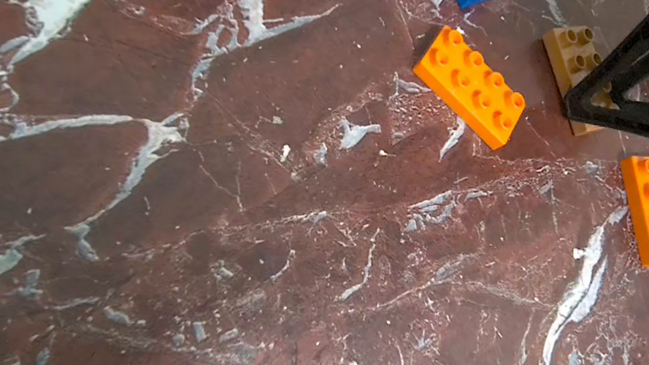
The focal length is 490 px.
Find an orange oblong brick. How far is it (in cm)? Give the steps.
Position in the image: (473, 89)
Endpoints: (431, 46), (513, 128)
Span in pixels = √((513 − 431)² + (128 − 46)²) = 116 px
Actual span ≈ 6.3 cm
Depth = focal length × actual span / span in pixels = 490 × 6.3 / 116 = 26.6 cm
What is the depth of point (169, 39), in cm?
22.1
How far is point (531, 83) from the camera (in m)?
0.303
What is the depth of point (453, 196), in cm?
26.0
